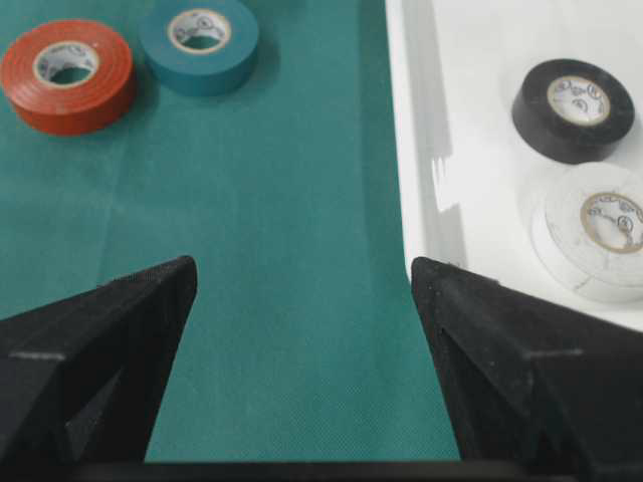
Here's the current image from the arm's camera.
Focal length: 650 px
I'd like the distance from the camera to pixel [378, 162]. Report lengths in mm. 373
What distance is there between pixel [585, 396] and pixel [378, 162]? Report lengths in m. 0.302
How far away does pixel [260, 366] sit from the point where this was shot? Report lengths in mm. 310
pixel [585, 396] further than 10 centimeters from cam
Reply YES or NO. NO
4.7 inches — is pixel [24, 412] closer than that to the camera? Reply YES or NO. YES
